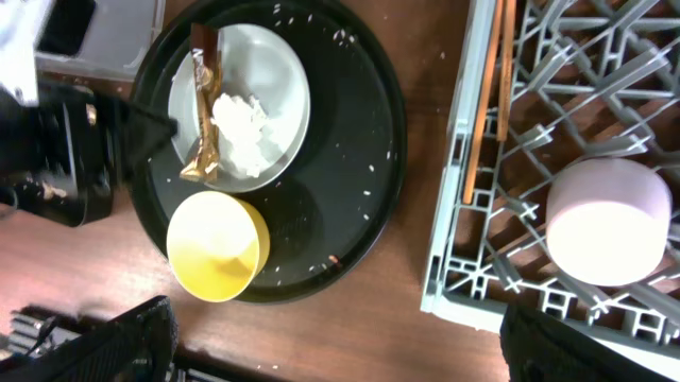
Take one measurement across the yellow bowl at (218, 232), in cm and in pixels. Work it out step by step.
Actual size ≈ 12.0 cm
Edges: (168, 228), (263, 266)
Apparent size = √((263 − 168)² + (266 − 228)²) = 102 px
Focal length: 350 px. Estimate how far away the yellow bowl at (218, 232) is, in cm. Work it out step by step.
Distance from the camera = focal length × actual size ÷ apparent size = 350 × 12.0 ÷ 102 = 41.2 cm
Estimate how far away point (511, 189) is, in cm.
32.0
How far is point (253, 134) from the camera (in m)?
0.39
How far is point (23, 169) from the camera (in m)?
0.22
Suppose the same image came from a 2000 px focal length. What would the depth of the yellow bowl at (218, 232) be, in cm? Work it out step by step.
Distance from the camera = focal length × actual size ÷ apparent size = 2000 × 12.0 ÷ 102 = 235.3 cm
